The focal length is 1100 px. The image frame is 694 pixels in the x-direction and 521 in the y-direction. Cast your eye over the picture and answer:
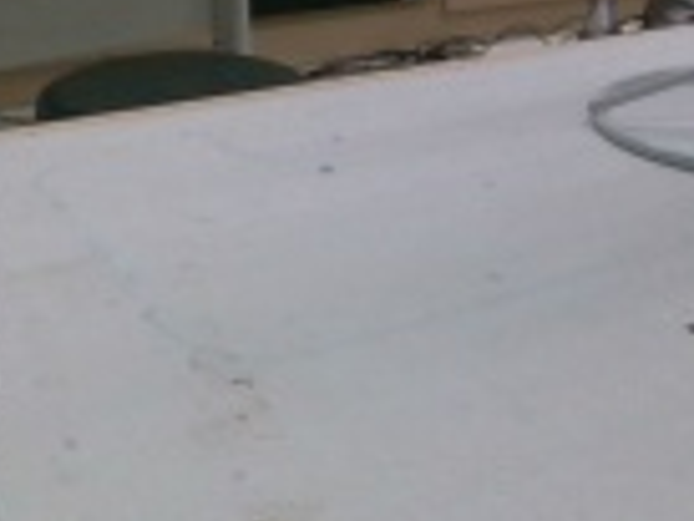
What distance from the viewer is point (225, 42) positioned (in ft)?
7.021

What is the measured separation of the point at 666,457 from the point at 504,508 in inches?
1.53

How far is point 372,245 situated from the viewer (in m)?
0.331

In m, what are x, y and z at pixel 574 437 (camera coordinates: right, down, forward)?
(0.049, 0.037, 0.239)

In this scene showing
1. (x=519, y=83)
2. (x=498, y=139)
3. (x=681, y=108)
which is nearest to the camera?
(x=498, y=139)

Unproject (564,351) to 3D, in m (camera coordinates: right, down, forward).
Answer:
(0.054, 0.022, 0.271)

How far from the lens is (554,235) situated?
336 mm

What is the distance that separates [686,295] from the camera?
29.7 cm

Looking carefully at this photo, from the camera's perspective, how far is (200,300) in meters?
0.302

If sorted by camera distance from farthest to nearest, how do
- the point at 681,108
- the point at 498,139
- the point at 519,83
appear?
the point at 519,83 → the point at 681,108 → the point at 498,139

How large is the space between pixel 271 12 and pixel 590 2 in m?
1.004

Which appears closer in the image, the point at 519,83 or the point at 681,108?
the point at 681,108

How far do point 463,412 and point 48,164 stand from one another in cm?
21.2

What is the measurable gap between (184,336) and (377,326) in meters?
0.049

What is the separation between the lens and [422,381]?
0.859 feet

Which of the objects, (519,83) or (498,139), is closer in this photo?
(498,139)

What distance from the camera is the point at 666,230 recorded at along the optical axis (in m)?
0.338

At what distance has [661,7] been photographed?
2.585 metres

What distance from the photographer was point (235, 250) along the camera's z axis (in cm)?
33.1

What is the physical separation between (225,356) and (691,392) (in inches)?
4.34

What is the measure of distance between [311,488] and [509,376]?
0.198 ft

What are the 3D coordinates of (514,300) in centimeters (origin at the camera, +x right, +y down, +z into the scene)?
(4.5, 1.0, 29.8)

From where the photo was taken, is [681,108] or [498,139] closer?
[498,139]
